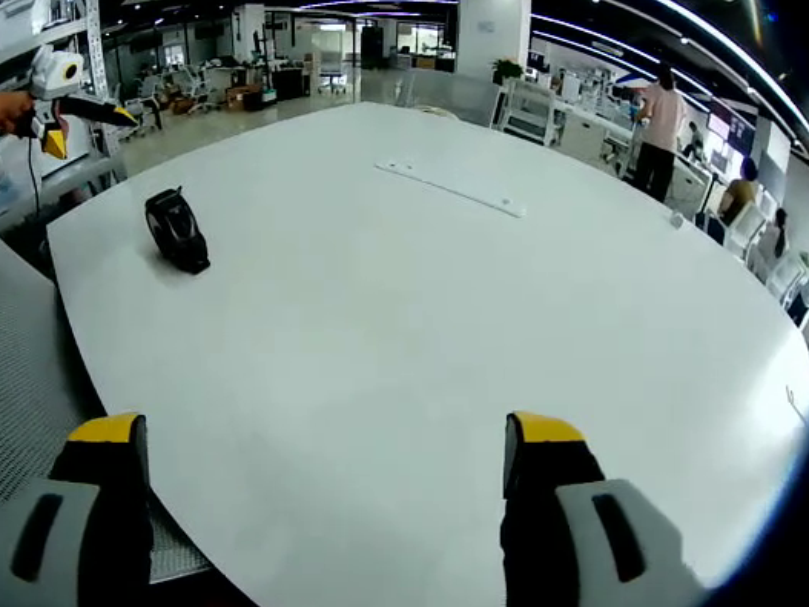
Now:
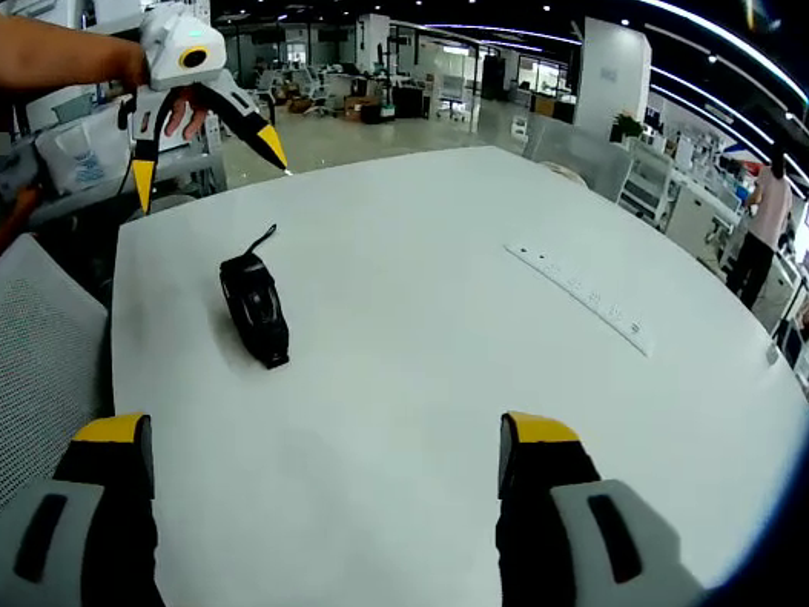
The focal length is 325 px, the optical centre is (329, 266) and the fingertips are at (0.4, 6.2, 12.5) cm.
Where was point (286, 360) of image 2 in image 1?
[208, 264]
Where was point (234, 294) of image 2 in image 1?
[159, 217]
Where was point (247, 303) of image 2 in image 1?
[170, 218]
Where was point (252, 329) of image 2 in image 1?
[177, 244]
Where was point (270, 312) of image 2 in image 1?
[189, 226]
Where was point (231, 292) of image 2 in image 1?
[157, 218]
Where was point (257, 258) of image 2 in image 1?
[174, 191]
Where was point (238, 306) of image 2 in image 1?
[164, 228]
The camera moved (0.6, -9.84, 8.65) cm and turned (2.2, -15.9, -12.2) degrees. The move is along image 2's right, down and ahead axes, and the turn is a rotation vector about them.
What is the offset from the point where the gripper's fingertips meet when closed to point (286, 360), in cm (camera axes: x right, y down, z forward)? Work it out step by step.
In image 1: (208, 264)
Lens distortion: small
Without the rotation = (208, 264) rotated by (-2.2, 15.9, 12.2) degrees = (304, 261)
Shift in y = 261 - 360 = -99 px
Pixels from centre = 261 - 266 = -5 px
Depth = (focal length × move down - pixels from centre × move ahead) / shift = (325 × (-9.84) - (-5) × 8.65) / (-99) = (-3198 - (-43.25)) / (-99) = -3154.75 / (-99) = 31.9 cm
Right of the camera ≈ -4.3 cm
Down from the camera ≈ 9.5 cm
Offset = (right, down, depth) - fingertips = (-4.3, 9.5, 31.9) - (0.4, 6.2, 12.5) = (-4.7, 3.3, 19.4) cm
Would the fingertips close on that exact spot? no
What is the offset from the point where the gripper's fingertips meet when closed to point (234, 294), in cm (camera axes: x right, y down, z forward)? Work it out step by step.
In image 1: (159, 217)
Lens distortion: too large to triangulate
Depth ≈ 30.1 cm
Right of the camera ≈ -9.1 cm
Down from the camera ≈ 2.7 cm
Offset = (right, down, depth) - fingertips = (-9.1, 2.7, 30.1) - (0.4, 6.2, 12.5) = (-9.5, -3.5, 17.6) cm
Would the fingertips close on that exact spot? no
